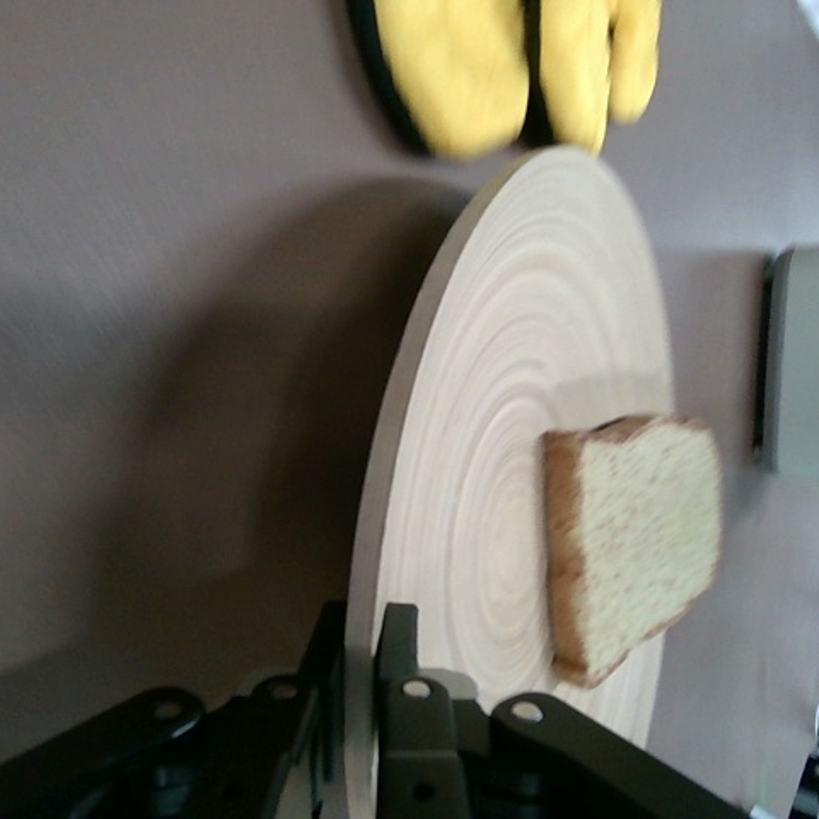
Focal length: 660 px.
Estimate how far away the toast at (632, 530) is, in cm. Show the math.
True size ≈ 10.5 cm
Edges: (630, 417), (635, 647)
Size in pixels = √((635 − 630)² + (647 − 417)²) = 230 px
Distance from the camera = focal length × true size ÷ size in pixels = 660 × 10.5 ÷ 230 = 30.1 cm
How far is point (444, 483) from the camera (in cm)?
19.8
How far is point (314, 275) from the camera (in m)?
0.205
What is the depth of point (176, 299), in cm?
16.9
